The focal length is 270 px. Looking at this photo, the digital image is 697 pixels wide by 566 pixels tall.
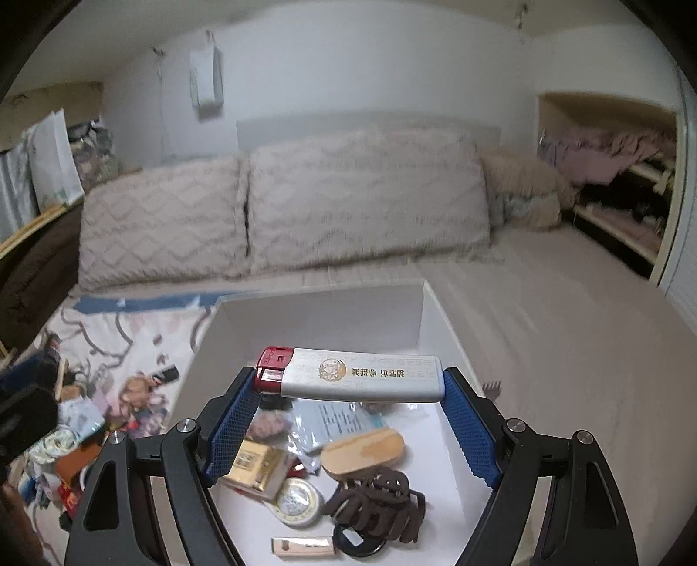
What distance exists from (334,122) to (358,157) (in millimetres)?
455

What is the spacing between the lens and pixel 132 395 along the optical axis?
0.920 feet

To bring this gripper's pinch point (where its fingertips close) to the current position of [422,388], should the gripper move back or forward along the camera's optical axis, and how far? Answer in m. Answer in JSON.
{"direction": "back", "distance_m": 0.027}

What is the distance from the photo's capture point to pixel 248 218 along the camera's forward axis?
0.679 metres

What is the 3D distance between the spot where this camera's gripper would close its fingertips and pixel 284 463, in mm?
166

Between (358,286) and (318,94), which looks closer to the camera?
(358,286)

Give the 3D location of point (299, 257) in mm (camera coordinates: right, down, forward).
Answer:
(-122, -104, 633)

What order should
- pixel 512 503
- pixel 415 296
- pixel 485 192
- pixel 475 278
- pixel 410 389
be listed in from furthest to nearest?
pixel 485 192
pixel 475 278
pixel 415 296
pixel 410 389
pixel 512 503

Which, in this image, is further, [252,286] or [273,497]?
[252,286]

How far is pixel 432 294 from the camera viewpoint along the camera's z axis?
29.2cm

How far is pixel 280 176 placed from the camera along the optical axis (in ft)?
2.129

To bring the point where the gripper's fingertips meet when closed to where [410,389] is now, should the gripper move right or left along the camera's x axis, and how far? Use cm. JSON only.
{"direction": "right", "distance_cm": 2.3}

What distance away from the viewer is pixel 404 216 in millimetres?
634

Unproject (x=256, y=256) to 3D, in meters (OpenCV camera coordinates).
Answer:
(-0.239, -0.111, 0.651)

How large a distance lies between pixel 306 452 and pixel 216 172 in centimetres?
73.2

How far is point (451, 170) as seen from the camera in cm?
63.2

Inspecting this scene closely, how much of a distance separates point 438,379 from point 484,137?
4.168 feet

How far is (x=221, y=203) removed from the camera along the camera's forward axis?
0.637 metres

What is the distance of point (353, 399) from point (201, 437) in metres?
0.060

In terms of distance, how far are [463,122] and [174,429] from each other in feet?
4.252

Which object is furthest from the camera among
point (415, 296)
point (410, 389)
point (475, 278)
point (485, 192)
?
point (485, 192)

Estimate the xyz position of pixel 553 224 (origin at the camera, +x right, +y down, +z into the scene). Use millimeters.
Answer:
(750, -281, 761)

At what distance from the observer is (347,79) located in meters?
0.805

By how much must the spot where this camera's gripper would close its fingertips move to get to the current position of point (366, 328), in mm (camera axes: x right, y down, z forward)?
(19, 1, 224)

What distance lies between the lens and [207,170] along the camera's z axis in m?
0.629

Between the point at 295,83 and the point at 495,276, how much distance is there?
1015 mm

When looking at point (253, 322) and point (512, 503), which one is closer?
point (512, 503)
